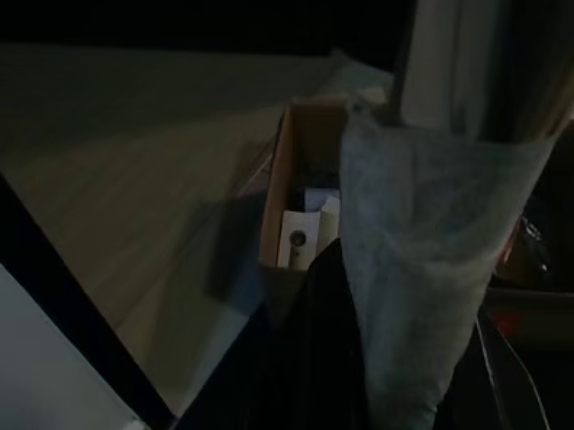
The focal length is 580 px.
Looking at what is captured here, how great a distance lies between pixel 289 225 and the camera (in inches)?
29.05

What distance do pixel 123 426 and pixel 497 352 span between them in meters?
0.590

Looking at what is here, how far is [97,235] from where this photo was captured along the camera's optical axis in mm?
851

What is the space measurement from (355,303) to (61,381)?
1.549ft

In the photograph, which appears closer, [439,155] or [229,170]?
[439,155]

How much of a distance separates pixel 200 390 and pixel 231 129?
40.3cm

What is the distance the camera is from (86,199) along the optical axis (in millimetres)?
882

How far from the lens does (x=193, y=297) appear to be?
795 millimetres

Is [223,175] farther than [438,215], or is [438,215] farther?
[223,175]

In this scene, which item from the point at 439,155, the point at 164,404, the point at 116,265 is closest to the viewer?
the point at 439,155

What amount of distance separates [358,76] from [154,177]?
1.218ft

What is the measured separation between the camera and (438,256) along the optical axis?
0.187 ft

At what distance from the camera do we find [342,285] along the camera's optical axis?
7.4 cm

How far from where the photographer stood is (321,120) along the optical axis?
0.773 metres

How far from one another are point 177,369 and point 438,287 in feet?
2.366

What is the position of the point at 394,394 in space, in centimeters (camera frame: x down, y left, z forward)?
(2.0, -1.2, 6.3)

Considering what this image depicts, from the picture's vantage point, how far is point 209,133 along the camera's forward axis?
0.929 m

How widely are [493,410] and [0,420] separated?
455 mm

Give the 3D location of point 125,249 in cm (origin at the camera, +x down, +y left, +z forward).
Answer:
(4.8, 22.2, 83.6)

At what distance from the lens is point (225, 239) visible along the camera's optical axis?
83.8cm

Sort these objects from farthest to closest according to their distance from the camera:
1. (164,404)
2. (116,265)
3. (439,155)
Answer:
1. (116,265)
2. (164,404)
3. (439,155)

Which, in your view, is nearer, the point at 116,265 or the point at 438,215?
the point at 438,215

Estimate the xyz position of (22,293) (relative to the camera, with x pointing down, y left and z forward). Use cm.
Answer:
(5.1, 17.3, 40.2)
